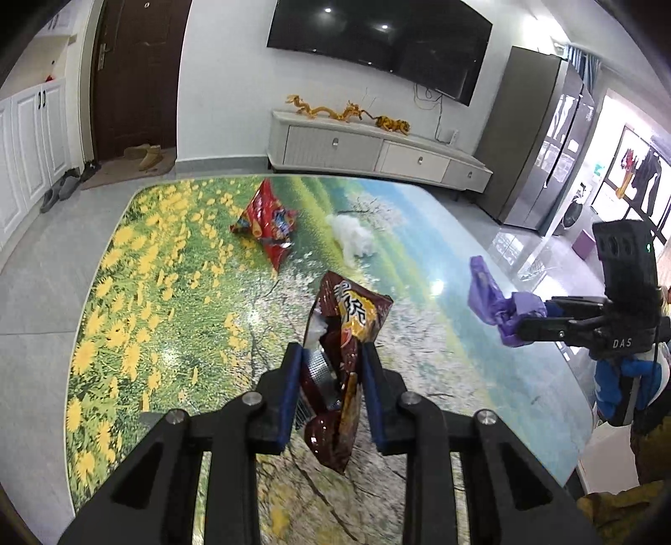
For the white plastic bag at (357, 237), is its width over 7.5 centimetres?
no

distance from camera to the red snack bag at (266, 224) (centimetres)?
25.2 centimetres or so.

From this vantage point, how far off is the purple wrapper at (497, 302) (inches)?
That's 7.3 inches.

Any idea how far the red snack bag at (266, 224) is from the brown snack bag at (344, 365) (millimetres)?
Around 187 millimetres, point to point.

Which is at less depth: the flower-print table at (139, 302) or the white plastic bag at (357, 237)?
The flower-print table is nearer.

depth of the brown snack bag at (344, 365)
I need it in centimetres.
The depth is 10.8 centimetres.

